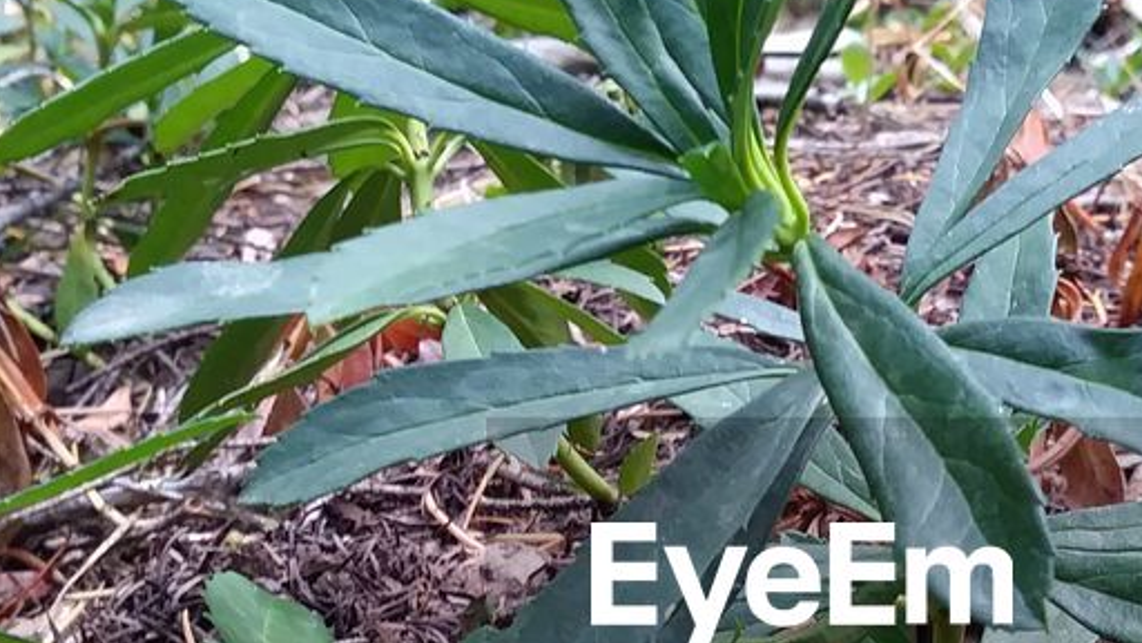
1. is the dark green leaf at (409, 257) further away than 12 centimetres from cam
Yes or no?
yes
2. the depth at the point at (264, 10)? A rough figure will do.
22 centimetres
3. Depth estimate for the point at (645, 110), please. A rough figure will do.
23 centimetres
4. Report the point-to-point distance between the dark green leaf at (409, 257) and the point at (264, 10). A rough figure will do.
4 centimetres
